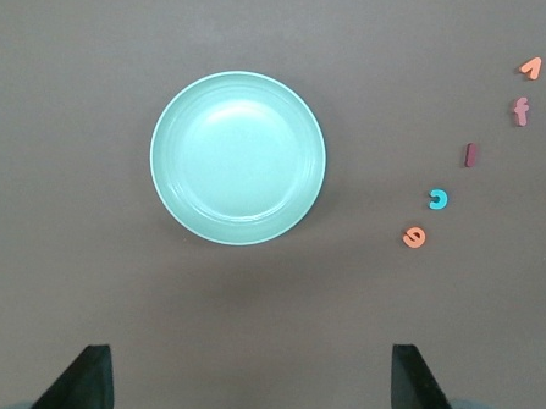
The along-axis distance from the fingertips to the green plate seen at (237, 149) works out to 39 cm.
To be aimed dead at the green plate, I should move in my camera view up.
The TCP must translate sideways to align with the green plate, by 4 cm to the left.
